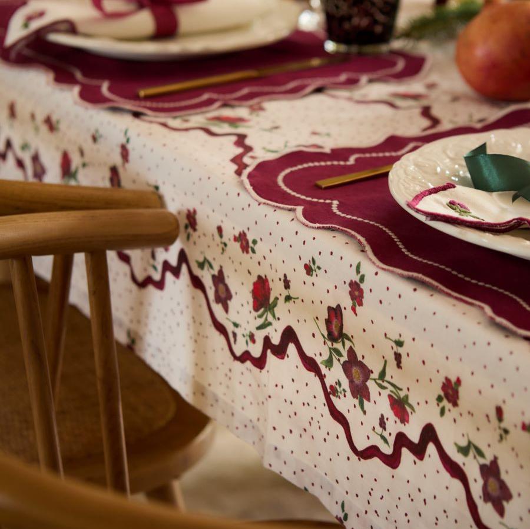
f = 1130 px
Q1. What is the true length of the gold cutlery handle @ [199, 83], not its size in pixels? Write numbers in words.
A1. Eleven centimetres

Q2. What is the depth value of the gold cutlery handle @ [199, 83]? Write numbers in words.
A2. One hundred two centimetres

